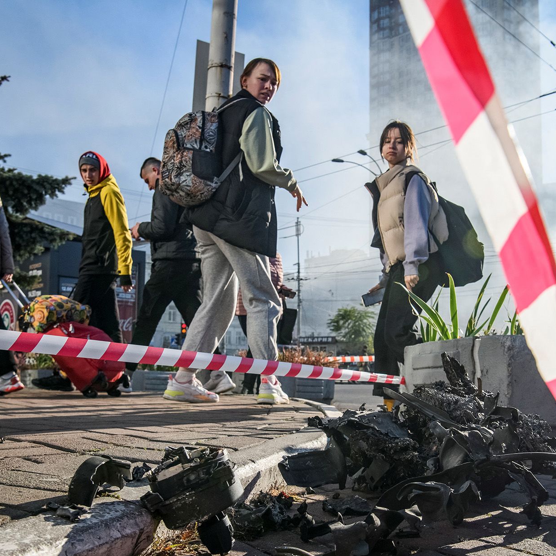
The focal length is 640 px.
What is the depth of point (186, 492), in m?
1.79
